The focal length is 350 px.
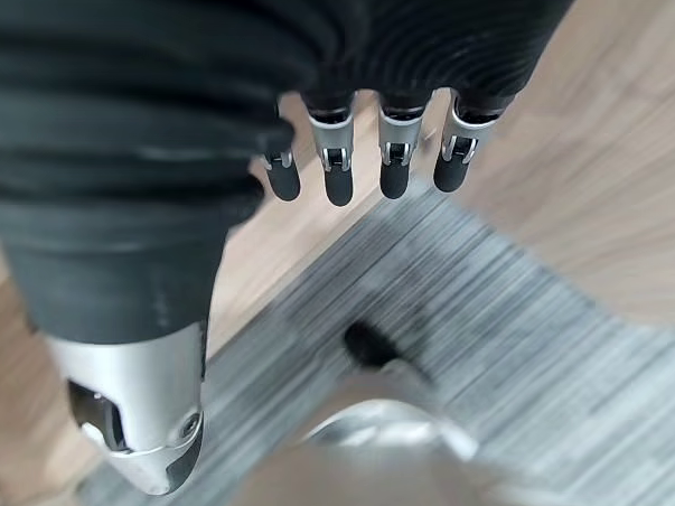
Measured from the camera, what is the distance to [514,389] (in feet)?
1.775

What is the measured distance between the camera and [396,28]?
7.0cm

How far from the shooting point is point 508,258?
0.574 meters

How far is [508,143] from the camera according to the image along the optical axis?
0.281 meters

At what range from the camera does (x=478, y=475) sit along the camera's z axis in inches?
8.86

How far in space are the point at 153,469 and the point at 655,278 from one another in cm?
40.6

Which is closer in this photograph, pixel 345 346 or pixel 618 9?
pixel 618 9

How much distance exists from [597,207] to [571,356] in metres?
0.363

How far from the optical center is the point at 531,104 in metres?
0.232

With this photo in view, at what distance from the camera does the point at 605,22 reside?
167mm

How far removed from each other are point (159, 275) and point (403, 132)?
12.2cm

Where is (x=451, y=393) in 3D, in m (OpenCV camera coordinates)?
(0.180, 0.222, 0.547)

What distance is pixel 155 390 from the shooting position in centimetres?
7.2

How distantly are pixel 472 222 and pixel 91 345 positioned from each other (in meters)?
0.591

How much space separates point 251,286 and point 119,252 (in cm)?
41.1

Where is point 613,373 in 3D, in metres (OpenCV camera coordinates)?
(0.419, 0.183, 0.532)

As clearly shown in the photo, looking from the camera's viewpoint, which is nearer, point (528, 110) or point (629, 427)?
point (528, 110)

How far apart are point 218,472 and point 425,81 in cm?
66.4

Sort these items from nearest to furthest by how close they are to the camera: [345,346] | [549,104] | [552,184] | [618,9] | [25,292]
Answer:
1. [25,292]
2. [618,9]
3. [549,104]
4. [552,184]
5. [345,346]

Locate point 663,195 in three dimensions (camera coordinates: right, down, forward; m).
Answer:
(0.208, -0.037, 0.231)

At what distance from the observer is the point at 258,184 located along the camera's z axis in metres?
0.069

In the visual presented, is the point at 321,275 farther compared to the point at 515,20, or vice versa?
the point at 321,275

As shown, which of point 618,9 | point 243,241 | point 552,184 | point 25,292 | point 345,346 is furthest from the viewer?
point 345,346
